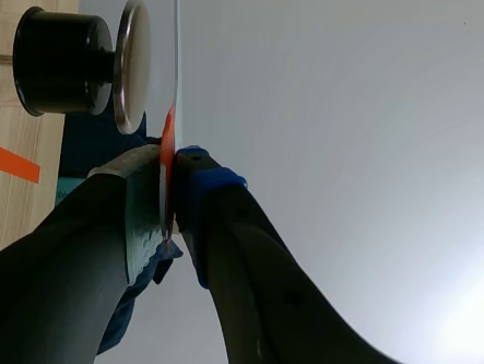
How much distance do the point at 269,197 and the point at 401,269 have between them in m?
0.499

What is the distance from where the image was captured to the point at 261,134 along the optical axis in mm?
1085

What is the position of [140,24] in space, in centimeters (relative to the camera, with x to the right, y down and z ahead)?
(-3.7, -5.8, 15.1)

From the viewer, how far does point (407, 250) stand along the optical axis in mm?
1319

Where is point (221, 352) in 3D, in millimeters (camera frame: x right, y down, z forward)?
(-79, 626, 1615)

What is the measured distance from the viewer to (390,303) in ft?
4.795

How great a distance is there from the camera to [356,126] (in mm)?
1078

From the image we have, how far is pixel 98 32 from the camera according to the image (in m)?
0.143

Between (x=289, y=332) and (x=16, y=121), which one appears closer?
(x=289, y=332)

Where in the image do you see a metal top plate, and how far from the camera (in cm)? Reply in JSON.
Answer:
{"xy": [130, 63], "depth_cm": 14.2}

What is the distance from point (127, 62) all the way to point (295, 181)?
41.12 inches

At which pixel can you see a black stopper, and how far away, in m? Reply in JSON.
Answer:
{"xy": [62, 62], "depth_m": 0.135}

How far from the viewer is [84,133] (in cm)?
55.8

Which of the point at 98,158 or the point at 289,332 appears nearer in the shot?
the point at 289,332

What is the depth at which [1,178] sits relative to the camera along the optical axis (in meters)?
0.363

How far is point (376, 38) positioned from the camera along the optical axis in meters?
0.956

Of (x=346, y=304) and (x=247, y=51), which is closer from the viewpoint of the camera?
(x=247, y=51)

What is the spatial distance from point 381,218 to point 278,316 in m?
1.245

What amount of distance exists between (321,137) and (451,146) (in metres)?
0.329
